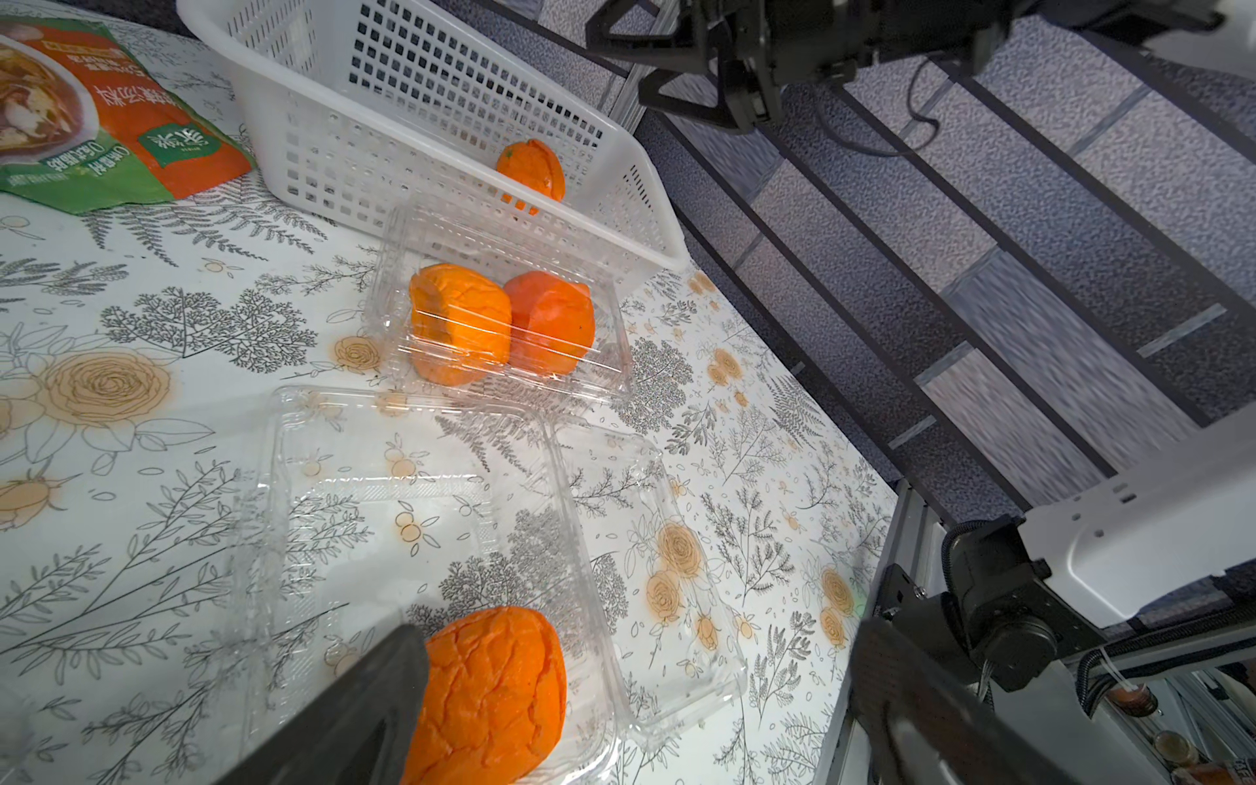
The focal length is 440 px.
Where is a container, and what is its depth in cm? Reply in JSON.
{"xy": [394, 96], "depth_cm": 44.5}
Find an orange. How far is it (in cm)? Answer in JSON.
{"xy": [551, 306], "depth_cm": 31.0}
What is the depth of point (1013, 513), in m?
0.584
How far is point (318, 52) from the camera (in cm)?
39.3
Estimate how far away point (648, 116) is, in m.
0.780
